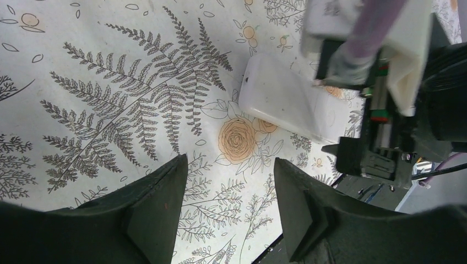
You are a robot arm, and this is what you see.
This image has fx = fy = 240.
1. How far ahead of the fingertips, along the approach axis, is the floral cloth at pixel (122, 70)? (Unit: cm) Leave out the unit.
5.5
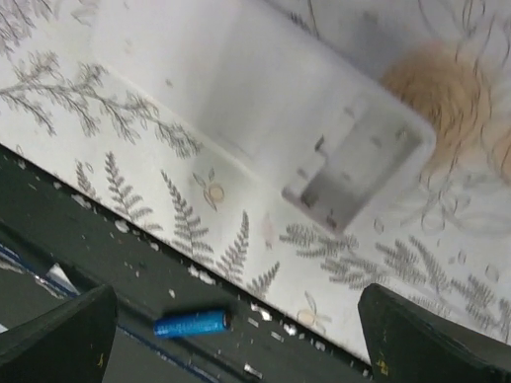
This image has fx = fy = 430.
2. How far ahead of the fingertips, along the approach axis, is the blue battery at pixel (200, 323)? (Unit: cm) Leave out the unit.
2.5
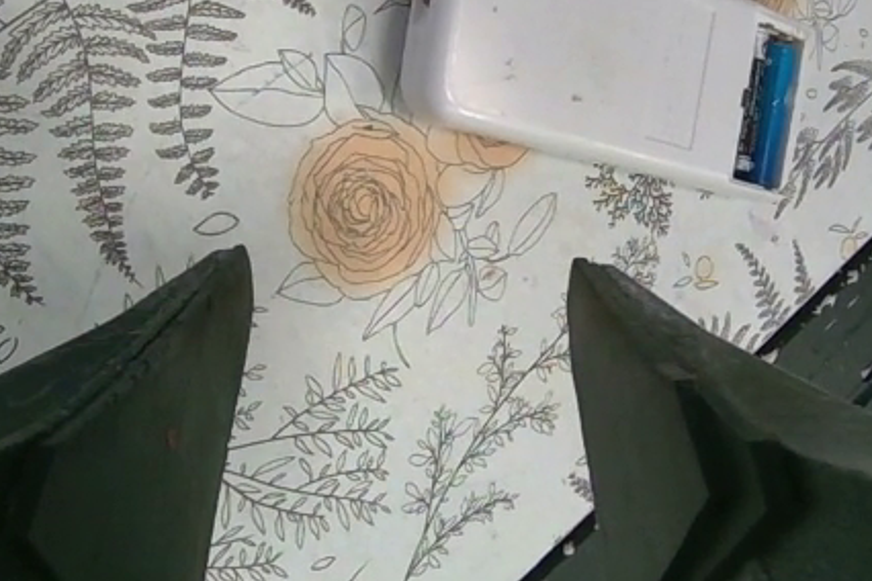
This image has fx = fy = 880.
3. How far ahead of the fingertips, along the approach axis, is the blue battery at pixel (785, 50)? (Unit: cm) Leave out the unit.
11.1
